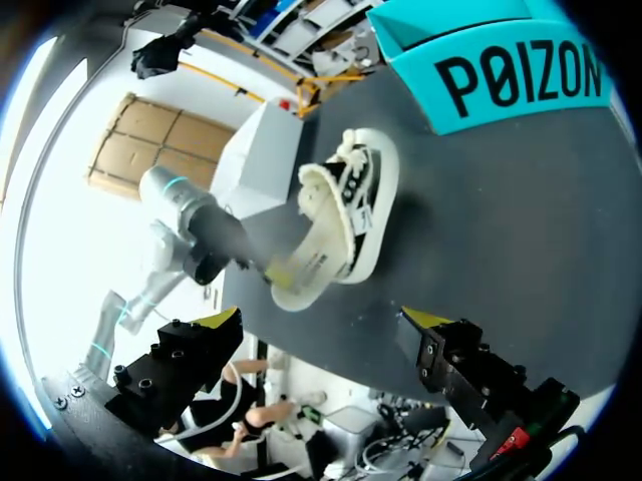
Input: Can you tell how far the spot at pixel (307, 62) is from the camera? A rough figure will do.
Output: 1.84 meters
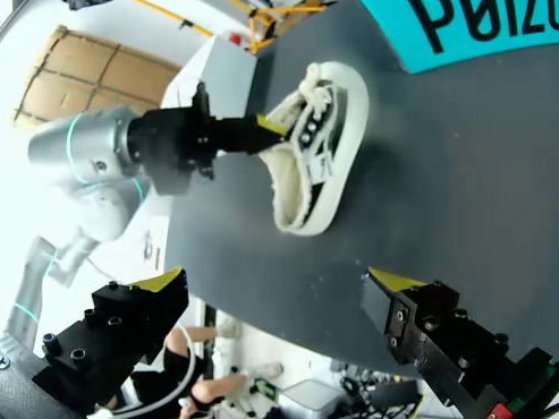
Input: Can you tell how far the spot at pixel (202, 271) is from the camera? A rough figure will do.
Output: 0.56 meters
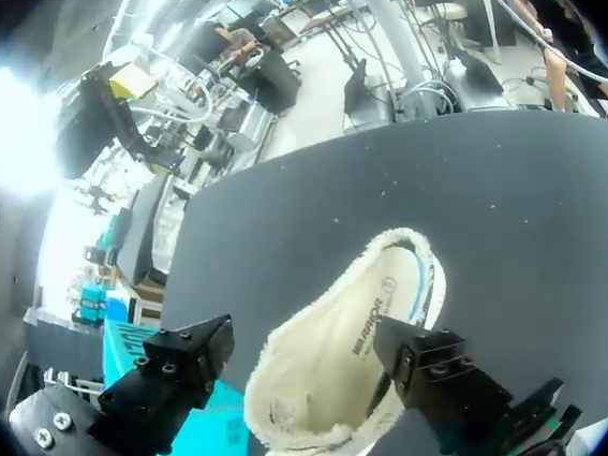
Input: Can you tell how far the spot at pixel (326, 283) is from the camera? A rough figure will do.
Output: 0.24 meters
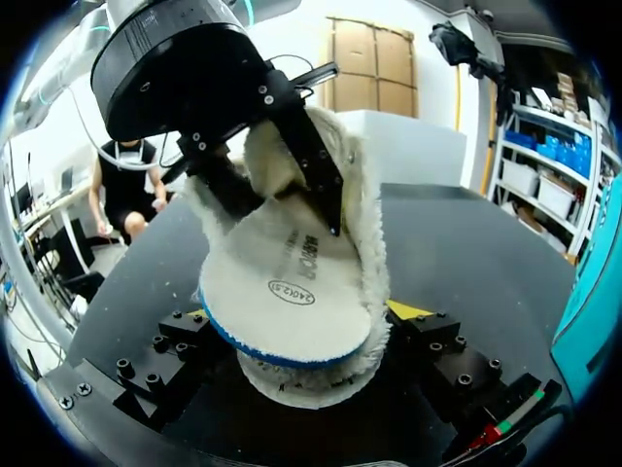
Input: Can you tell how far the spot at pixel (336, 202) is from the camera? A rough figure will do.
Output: 0.13 meters
